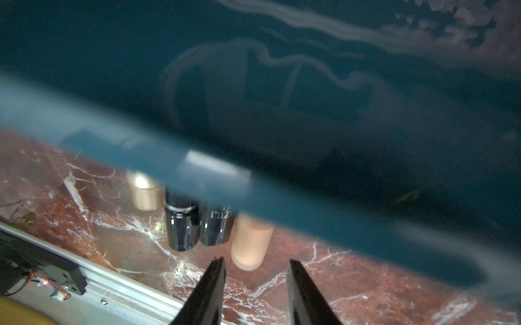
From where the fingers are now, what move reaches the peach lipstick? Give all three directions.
3 mm left / 7 mm up / 7 mm forward
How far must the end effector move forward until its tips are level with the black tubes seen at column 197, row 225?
17 mm
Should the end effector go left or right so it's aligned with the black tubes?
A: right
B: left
B
